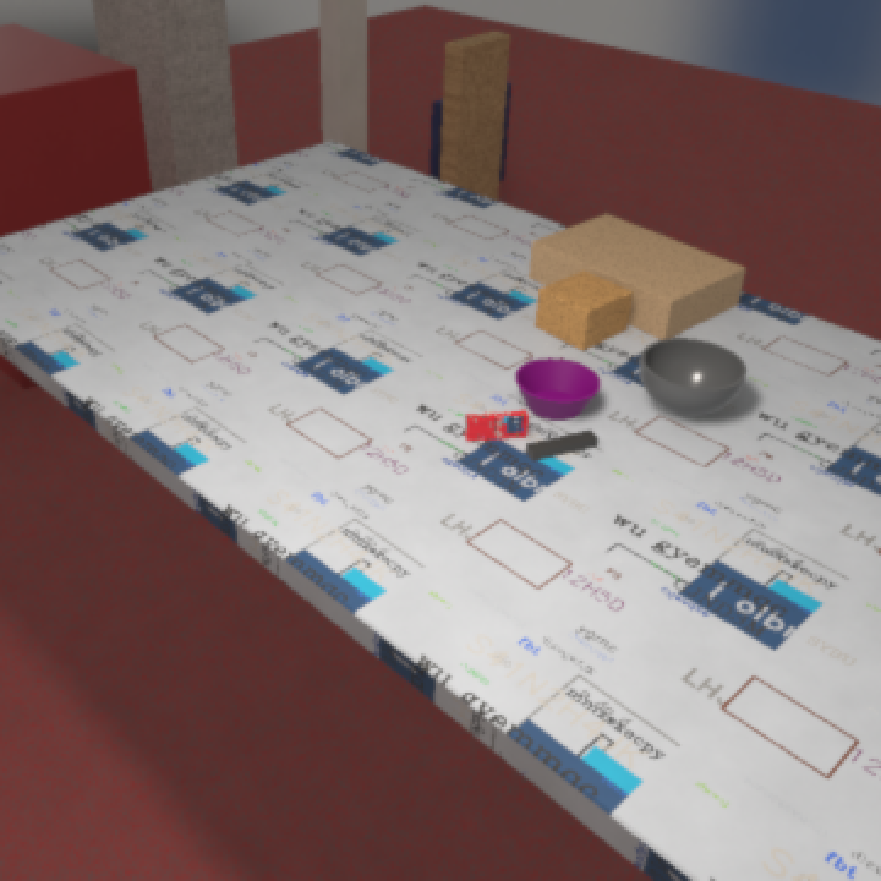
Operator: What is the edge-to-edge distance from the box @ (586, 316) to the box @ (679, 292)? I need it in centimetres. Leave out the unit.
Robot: 1.1
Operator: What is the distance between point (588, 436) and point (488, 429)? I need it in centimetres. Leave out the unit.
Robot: 9.4
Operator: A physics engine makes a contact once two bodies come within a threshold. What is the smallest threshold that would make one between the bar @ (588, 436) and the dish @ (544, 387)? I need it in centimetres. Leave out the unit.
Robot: 2.7
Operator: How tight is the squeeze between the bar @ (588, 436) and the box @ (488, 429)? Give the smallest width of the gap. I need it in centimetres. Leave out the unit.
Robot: 2.1
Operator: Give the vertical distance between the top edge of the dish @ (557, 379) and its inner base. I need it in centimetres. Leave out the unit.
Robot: 2.9
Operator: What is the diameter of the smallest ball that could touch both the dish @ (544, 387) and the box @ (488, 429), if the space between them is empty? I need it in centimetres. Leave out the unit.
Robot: 1.8
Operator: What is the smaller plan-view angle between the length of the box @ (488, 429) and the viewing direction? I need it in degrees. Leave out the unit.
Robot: 78
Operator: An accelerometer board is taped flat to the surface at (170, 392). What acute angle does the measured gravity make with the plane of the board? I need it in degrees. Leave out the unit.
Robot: 90
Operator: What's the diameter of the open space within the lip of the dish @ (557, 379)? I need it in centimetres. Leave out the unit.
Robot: 7.7
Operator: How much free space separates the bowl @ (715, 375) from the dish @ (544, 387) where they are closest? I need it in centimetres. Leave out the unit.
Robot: 3.9
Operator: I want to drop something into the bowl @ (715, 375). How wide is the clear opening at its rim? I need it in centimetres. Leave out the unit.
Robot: 9.3
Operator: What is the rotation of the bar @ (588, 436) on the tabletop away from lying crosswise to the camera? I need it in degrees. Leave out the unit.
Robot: 23
